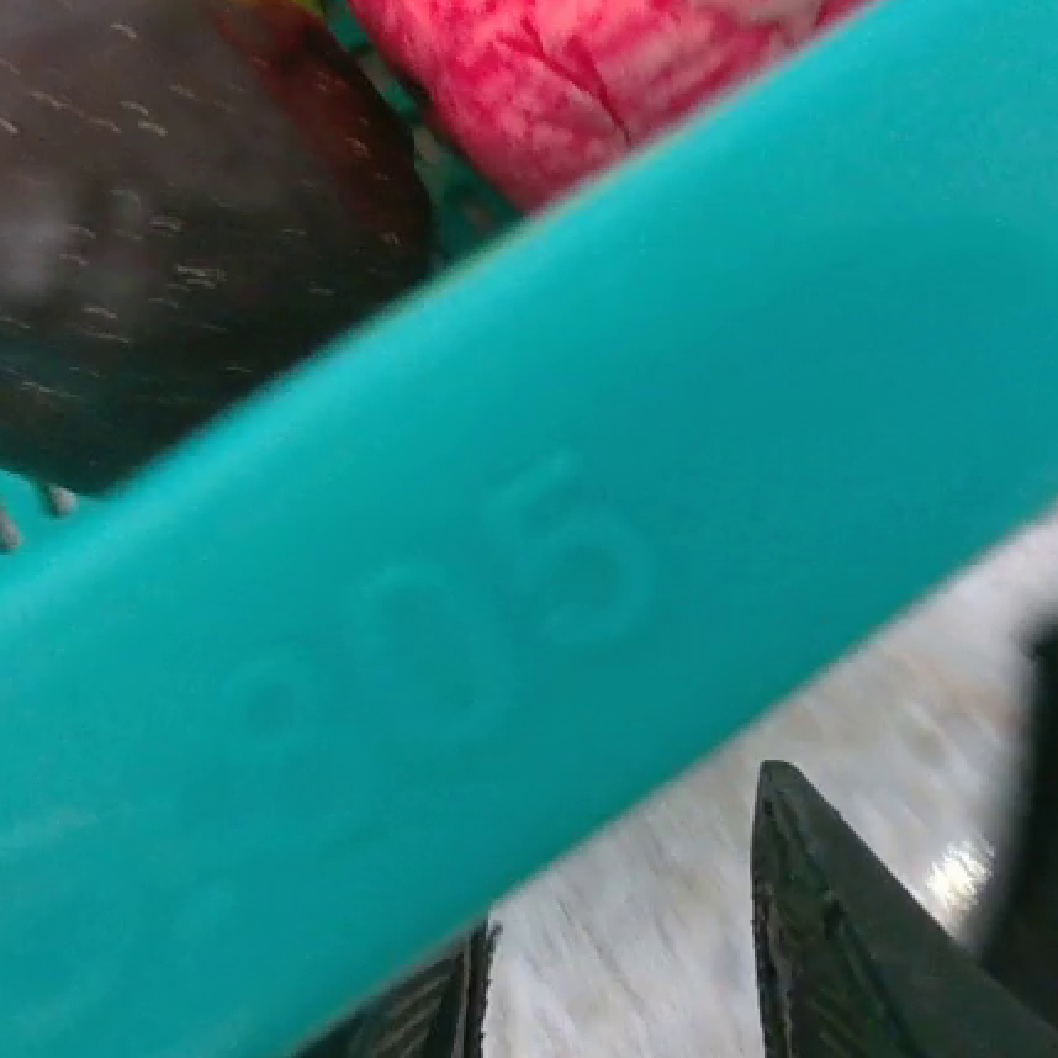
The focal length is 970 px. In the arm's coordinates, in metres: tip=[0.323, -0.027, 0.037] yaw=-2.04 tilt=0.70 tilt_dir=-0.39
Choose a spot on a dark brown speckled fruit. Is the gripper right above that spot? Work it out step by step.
Dark brown speckled fruit: pixel (124, 183)
Spot straight below the gripper: (638, 792)
Gap right in the image ≈ -0.037 m
Gap up in the image ≈ 0.052 m
Image right, in the arm's axes = (cos(yaw), sin(yaw)) = (cos(-2.04), sin(-2.04)) = (-0.452, -0.892)
Image up, in the arm's axes = (-sin(yaw), cos(yaw)) = (0.892, -0.452)
Move = gap right * image right + gap up * image up = -0.037 * (-0.452, -0.892) + 0.052 * (0.892, -0.452) = (0.063, 0.009) m
Goal = tip + move = (0.323, -0.027) + (0.063, 0.009) = (0.386, -0.018) m
Distance to move = sqrt(0.063^2 + 0.009^2) = 0.064 m
Lined up (within 0.02 m)? 0.064 >= 0.02, so no
